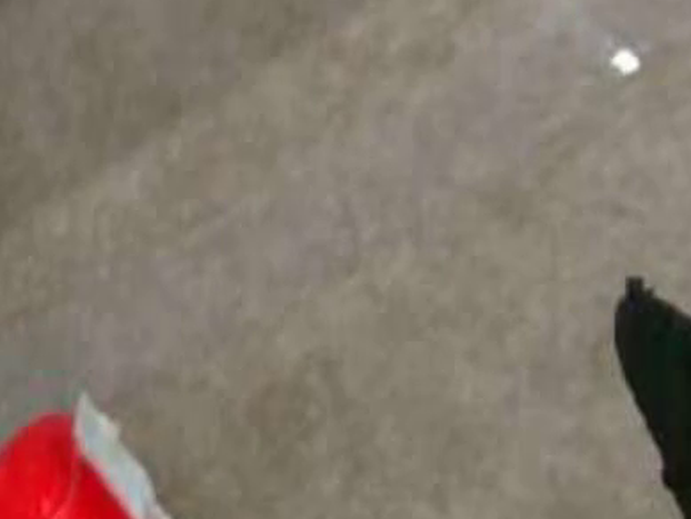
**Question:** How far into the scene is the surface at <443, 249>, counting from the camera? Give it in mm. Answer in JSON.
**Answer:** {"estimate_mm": 382}

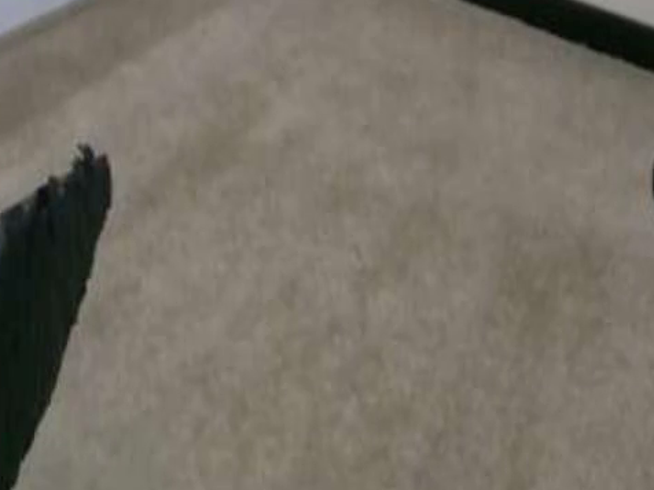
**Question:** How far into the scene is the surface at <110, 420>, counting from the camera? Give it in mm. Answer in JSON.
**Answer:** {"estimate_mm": 524}

